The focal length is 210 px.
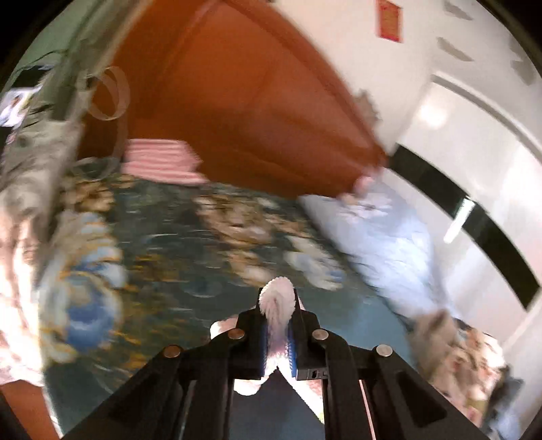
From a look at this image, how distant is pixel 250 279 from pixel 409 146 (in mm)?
1954

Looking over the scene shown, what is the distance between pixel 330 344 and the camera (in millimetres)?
71

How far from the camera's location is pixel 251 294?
0.32 metres

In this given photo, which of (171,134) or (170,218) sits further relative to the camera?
(171,134)

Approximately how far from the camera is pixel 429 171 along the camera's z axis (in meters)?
1.38

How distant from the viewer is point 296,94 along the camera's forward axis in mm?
566

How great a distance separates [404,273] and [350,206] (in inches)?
19.27

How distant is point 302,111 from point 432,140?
5.218 ft

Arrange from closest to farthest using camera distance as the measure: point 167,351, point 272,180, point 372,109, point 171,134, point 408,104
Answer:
point 167,351 < point 171,134 < point 272,180 < point 372,109 < point 408,104

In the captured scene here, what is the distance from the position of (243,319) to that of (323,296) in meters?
0.37

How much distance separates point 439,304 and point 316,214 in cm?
70.0

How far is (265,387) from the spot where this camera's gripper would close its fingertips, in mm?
146

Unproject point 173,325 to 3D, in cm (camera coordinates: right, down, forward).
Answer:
(-10.9, 9.6, 19.2)

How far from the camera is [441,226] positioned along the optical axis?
4.367 feet

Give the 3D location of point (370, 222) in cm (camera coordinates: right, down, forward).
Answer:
(47.3, -7.4, 94.0)

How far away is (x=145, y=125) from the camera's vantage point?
36.7 cm

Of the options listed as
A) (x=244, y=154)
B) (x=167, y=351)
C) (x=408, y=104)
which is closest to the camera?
(x=167, y=351)

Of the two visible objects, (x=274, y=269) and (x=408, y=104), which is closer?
(x=274, y=269)

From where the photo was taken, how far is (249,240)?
0.44 m

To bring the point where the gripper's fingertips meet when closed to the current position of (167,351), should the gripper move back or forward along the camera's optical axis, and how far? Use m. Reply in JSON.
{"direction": "back", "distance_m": 0.067}

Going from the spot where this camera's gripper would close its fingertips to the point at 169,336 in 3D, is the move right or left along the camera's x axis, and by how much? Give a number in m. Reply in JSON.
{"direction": "left", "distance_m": 0.108}

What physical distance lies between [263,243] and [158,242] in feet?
0.80

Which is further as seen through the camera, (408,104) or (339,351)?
(408,104)

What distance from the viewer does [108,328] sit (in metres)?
0.14

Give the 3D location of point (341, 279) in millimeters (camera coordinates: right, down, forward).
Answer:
(187, 118, 549)

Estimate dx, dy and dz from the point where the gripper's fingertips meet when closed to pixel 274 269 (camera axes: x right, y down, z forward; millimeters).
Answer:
(1, 30, 283)

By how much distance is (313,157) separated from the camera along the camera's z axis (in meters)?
0.82
